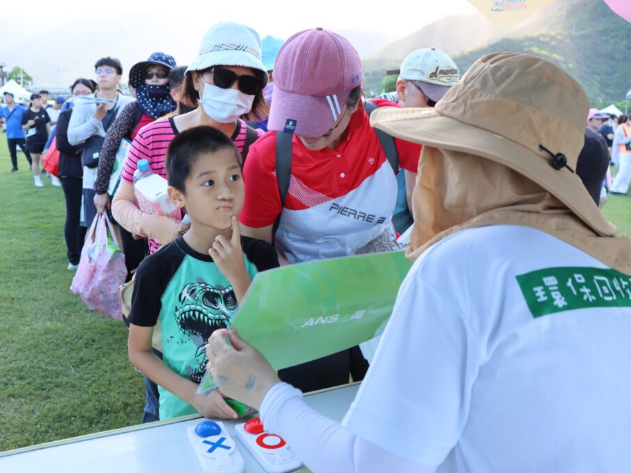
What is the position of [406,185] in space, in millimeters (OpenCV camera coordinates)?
(351, -199, 2166)

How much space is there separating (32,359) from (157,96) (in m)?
1.87

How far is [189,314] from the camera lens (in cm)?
158

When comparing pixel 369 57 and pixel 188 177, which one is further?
pixel 369 57

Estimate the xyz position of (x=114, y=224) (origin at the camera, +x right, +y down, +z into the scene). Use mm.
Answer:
(-1322, -78, 3650)

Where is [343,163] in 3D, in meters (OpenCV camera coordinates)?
(0.09, -0.23, 1.72)

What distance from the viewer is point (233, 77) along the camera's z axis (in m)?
2.11

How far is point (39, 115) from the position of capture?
10.2 meters

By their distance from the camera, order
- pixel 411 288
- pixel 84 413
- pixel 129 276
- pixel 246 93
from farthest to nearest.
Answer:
pixel 129 276 → pixel 84 413 → pixel 246 93 → pixel 411 288

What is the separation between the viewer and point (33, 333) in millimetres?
3932

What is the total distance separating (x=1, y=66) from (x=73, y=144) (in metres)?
64.5

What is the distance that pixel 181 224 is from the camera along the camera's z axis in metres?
1.78

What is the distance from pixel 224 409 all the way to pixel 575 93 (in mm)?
954

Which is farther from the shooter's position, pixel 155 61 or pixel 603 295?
pixel 155 61

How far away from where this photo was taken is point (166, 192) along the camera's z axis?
1.81m

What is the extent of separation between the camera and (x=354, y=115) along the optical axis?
175 centimetres

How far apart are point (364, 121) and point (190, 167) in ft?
1.85

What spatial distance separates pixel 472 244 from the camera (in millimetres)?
750

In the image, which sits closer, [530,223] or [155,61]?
[530,223]

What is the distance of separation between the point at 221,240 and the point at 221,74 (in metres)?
0.82

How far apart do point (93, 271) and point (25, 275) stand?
2166 mm

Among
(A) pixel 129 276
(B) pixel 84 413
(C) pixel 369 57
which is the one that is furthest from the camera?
(C) pixel 369 57

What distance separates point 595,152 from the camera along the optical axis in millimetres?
1894
